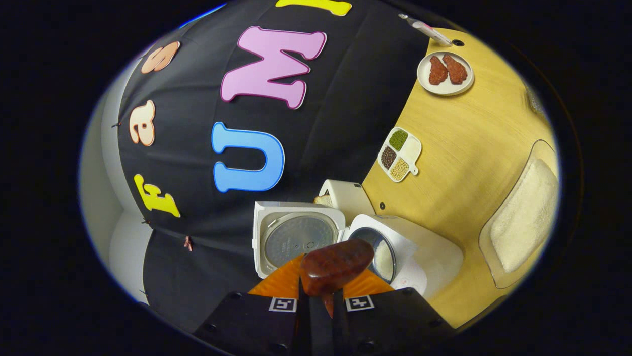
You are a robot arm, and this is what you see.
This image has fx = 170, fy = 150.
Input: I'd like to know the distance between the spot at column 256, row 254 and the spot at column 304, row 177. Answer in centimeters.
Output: 42.8
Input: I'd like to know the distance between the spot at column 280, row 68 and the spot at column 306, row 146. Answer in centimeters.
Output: 34.2
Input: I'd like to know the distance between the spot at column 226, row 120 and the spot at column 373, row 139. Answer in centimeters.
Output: 56.4
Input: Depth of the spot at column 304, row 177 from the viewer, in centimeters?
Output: 66.8
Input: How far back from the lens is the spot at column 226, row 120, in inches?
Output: 18.8
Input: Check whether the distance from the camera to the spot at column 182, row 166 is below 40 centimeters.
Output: No
